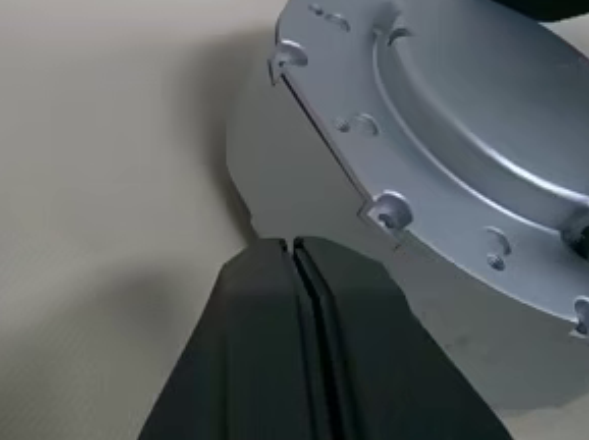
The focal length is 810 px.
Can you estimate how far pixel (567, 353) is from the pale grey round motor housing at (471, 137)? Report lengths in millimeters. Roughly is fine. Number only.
39

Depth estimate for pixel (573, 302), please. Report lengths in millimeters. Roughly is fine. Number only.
131

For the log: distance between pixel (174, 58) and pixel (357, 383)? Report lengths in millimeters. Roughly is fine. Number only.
136

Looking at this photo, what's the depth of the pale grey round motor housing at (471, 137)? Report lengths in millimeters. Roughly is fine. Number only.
138

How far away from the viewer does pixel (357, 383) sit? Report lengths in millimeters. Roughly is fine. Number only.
66

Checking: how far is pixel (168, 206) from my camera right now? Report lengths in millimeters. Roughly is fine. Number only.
158

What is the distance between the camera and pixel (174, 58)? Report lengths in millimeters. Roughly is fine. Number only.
187

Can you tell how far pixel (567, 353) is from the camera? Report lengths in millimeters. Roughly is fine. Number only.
135

